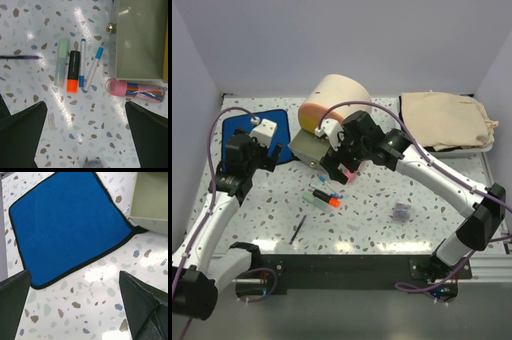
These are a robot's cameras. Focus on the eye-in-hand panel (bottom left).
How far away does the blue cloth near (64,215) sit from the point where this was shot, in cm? 39.2
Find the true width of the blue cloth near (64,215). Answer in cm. 28.3
